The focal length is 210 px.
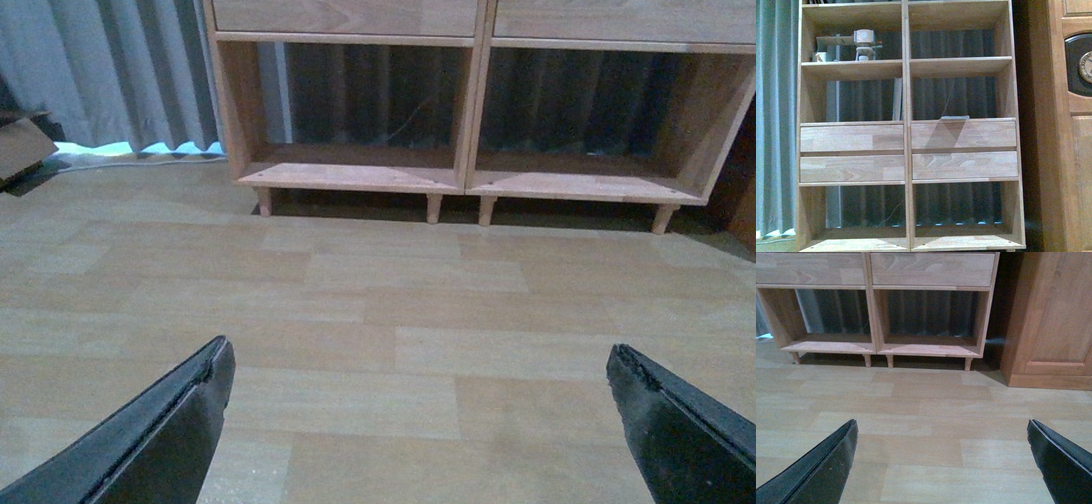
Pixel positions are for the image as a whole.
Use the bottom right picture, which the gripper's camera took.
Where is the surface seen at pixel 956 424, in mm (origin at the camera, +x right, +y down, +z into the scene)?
(133, 181, 856)

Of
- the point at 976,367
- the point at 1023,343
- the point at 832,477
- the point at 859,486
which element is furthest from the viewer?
the point at 976,367

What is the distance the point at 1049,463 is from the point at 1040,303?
3.261 ft

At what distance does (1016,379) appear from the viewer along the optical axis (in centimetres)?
109.9

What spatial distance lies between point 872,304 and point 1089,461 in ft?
3.686

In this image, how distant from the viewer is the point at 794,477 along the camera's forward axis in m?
0.065

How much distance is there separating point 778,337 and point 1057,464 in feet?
4.801

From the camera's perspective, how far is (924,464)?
696 mm

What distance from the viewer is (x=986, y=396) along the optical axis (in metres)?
1.004

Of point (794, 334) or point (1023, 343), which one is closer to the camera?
point (1023, 343)

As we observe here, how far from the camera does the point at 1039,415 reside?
0.902 metres

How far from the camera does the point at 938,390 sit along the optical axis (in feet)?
3.439

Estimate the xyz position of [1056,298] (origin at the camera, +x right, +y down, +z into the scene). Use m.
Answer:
(0.566, -0.349, 0.882)

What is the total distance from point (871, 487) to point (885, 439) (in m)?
0.192

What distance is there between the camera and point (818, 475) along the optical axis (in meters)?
0.069

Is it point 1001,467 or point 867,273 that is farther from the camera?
point 867,273

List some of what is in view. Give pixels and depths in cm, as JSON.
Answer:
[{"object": "floor", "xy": [929, 410], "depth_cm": 92.4}]

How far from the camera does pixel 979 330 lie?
1.163 meters
